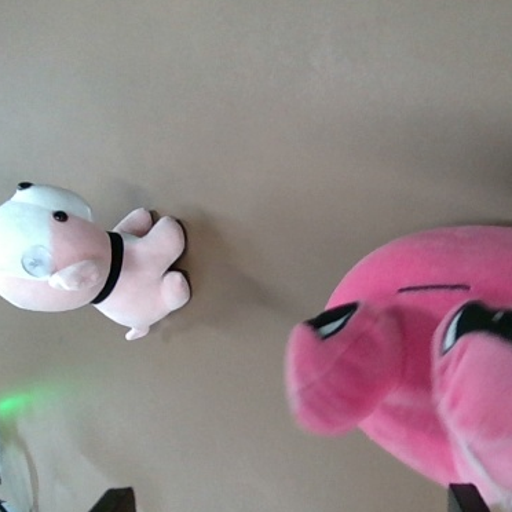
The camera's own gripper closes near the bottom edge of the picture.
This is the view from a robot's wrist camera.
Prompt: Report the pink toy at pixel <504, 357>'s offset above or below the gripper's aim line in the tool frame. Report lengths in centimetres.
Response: up by 2.9 cm

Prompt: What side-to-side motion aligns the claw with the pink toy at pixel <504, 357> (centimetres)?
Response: right by 8.5 cm

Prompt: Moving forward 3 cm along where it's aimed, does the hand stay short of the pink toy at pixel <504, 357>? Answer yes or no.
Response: yes

